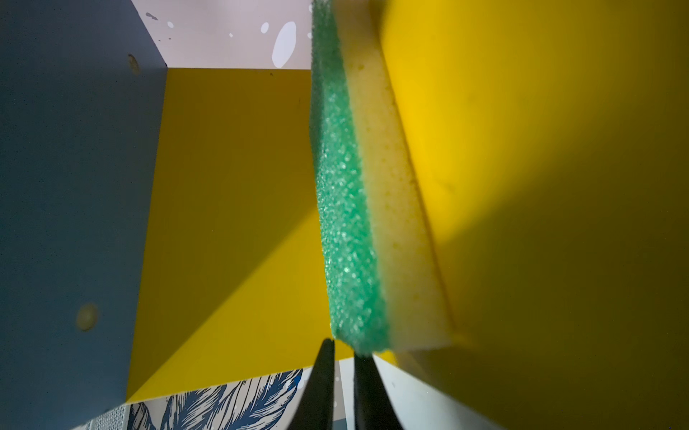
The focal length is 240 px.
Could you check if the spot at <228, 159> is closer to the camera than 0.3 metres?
Yep
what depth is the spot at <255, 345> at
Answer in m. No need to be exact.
0.13
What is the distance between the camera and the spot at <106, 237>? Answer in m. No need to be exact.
0.11
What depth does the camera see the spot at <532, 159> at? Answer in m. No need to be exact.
0.04
